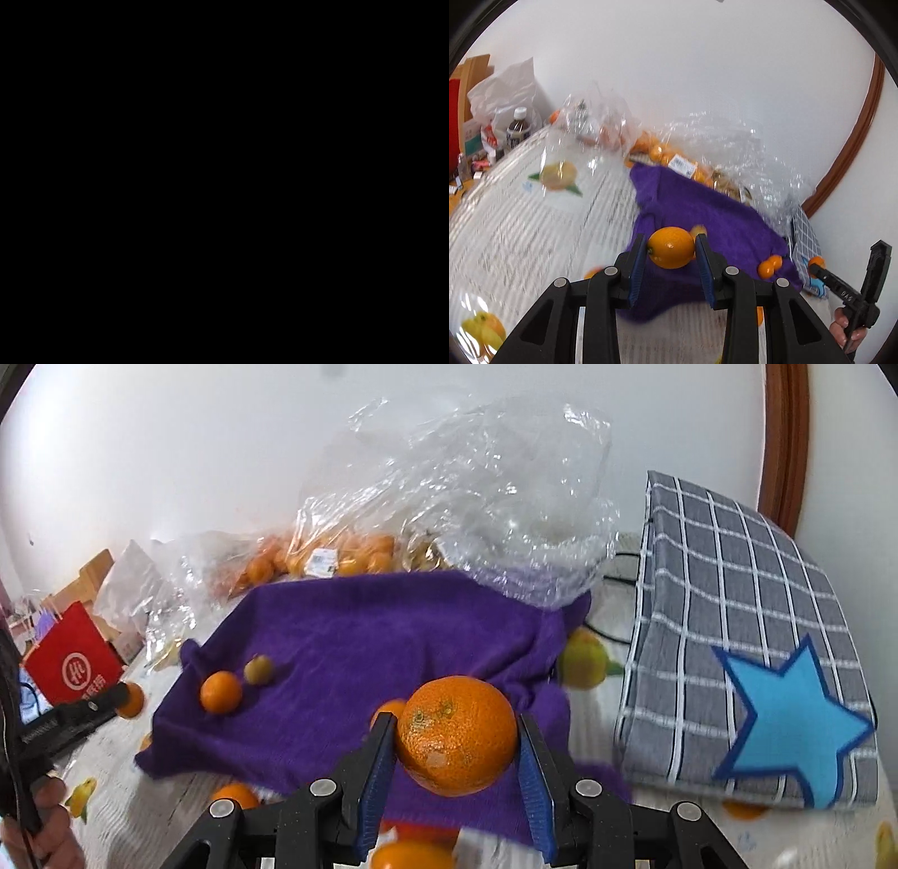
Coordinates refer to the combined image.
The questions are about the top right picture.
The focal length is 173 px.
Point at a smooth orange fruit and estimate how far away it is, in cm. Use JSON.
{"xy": [672, 247], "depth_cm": 10.9}
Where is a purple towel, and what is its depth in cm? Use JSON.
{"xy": [701, 212], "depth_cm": 32.3}
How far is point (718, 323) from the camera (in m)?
0.166
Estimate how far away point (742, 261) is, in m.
0.270
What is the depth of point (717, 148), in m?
0.423
